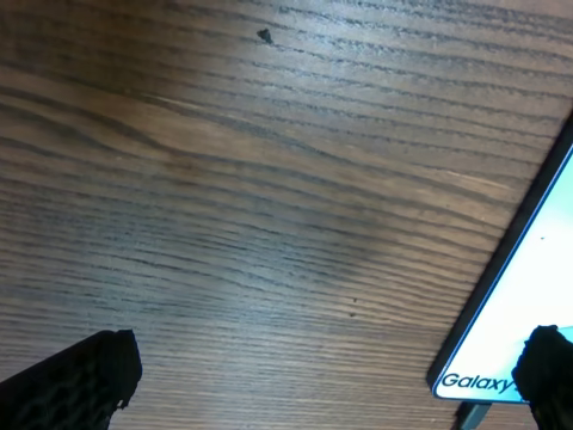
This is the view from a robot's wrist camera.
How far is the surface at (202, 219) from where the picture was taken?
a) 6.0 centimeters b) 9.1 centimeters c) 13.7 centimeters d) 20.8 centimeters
c)

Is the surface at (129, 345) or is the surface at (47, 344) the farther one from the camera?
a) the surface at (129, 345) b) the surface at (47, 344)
b)

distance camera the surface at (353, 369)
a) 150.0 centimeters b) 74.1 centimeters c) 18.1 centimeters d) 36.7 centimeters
c)

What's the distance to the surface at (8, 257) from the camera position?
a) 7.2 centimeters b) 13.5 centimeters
b)

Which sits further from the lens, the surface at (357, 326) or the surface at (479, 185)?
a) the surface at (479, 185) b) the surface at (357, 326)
b)

